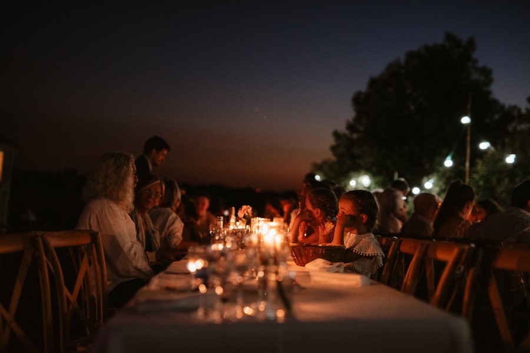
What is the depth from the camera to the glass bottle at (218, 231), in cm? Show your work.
Edge pixels: (216, 216), (218, 242)
True size parallel to the image plane ≈ 20.6 cm
Apparent size = √((218 - 216)² + (242 - 216)²) = 26 px
Focal length ≈ 500 px
Depth = focal length × true size / apparent size = 500 × 20.6 / 26 = 396.2 cm
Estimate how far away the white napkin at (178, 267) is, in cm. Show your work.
Edge pixels: (164, 272), (189, 271)
True size parallel to the image plane ≈ 16.5 cm
Apparent size = √((189 - 164)² + (272 - 271)²) = 25 px
Depth = focal length × true size / apparent size = 500 × 16.5 / 25 = 330.0 cm
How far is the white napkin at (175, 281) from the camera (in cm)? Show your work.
Edge pixels: (150, 281), (197, 283)
True size parallel to the image plane ≈ 23.4 cm
Apparent size = √((197 - 150)² + (283 - 281)²) = 47 px
Depth = focal length × true size / apparent size = 500 × 23.4 / 47 = 248.9 cm
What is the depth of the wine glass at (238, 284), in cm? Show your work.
Edge pixels: (241, 249), (233, 318)
True size parallel to the image plane ≈ 28.1 cm
Apparent size = √((241 - 233)² + (318 - 249)²) = 69 px
Depth = focal length × true size / apparent size = 500 × 28.1 / 69 = 203.6 cm
